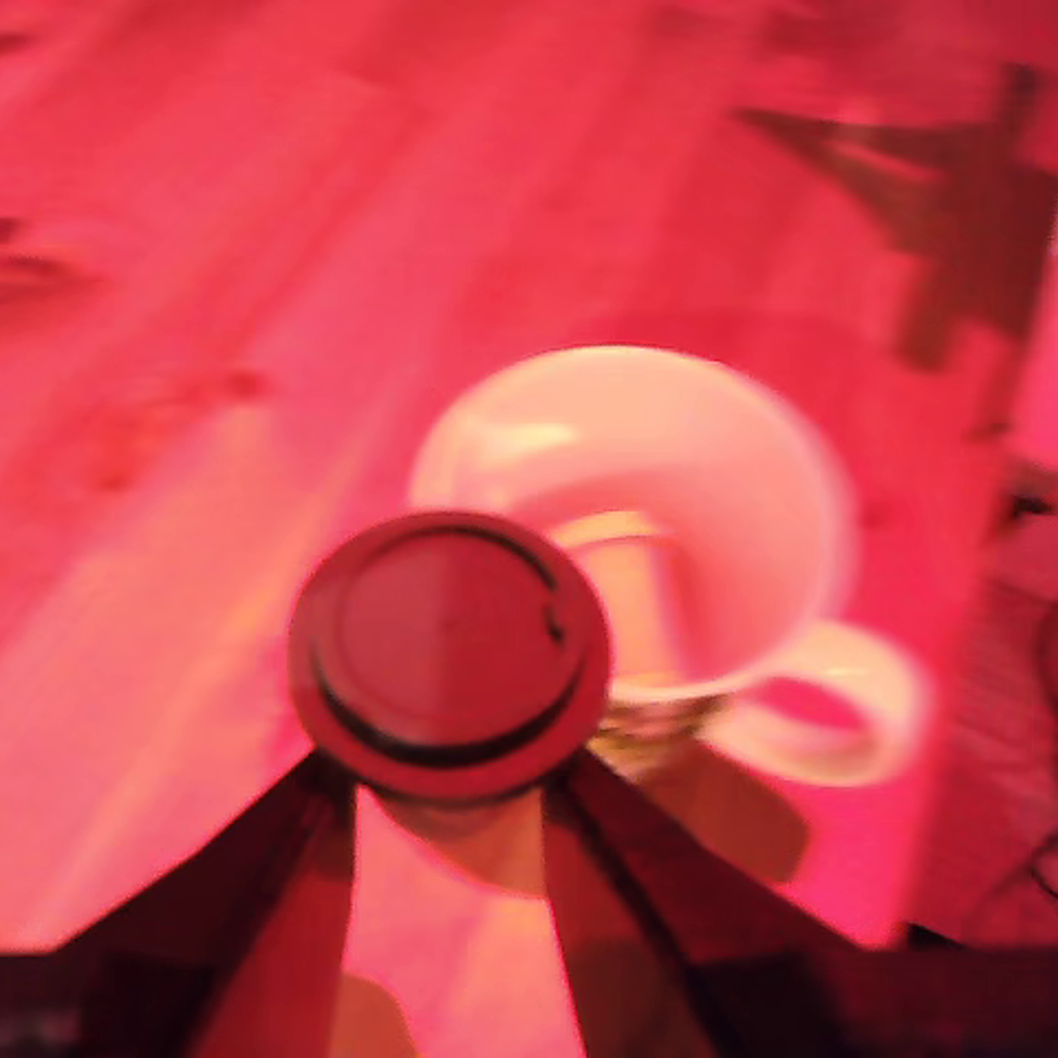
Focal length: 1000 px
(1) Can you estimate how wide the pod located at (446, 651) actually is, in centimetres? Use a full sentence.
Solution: The real-world width of the pod located at (446, 651) is close to 3.2 centimetres.
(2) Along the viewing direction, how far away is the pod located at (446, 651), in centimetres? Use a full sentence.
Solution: The pod located at (446, 651) sits 9.6 centimetres from the camera.
